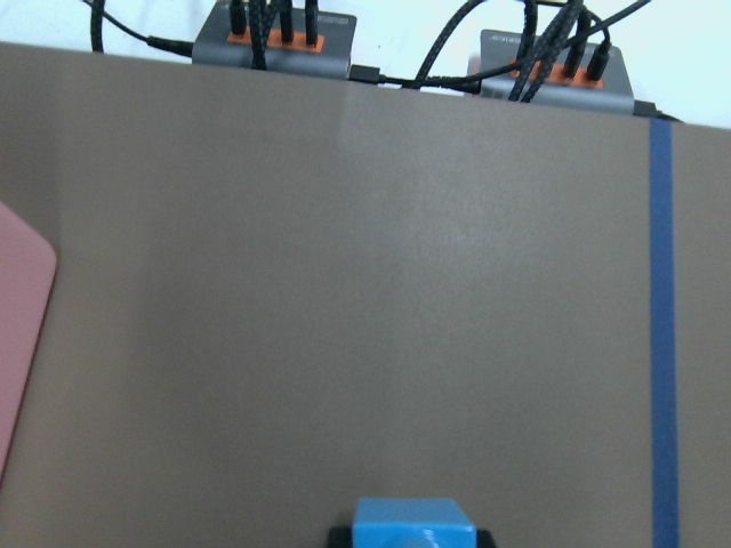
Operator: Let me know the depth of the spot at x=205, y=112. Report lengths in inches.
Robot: Depth: 8.9 inches.
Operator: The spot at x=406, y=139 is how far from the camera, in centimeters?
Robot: Close to 22.7 centimeters.
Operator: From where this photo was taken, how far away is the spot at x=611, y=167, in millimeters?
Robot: It's roughly 229 millimeters from the lens.
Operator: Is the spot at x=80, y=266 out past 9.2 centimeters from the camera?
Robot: Yes.
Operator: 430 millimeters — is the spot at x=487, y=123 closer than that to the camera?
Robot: Yes.
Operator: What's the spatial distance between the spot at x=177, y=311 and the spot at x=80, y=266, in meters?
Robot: About 0.042 meters.
